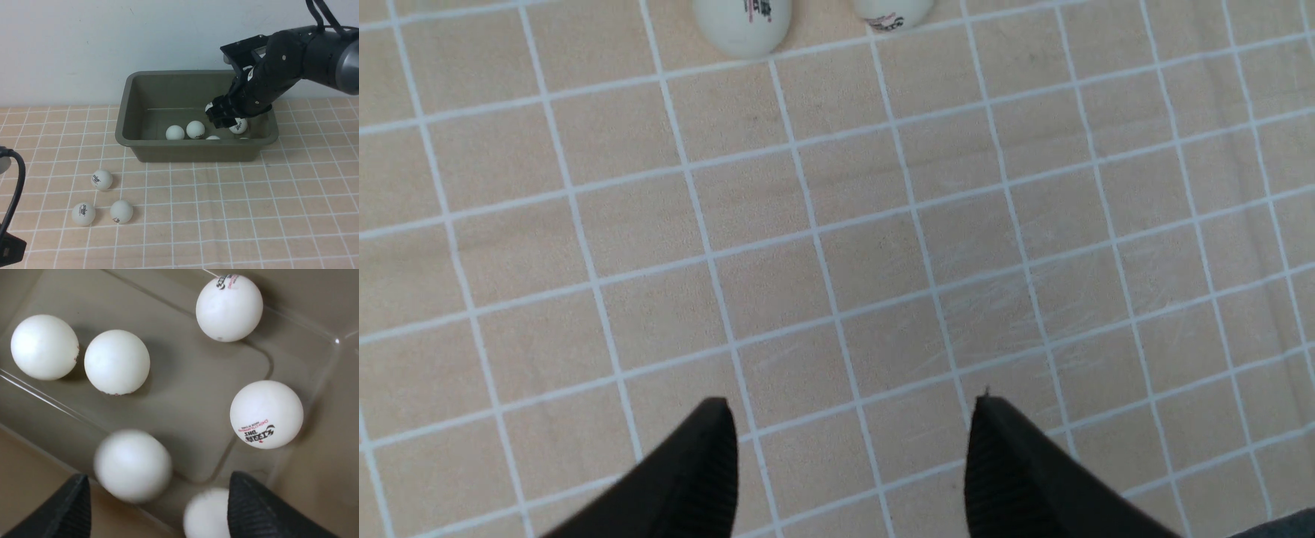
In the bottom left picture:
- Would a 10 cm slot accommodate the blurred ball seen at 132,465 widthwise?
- yes
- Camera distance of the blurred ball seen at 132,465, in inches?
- ~7.2 in
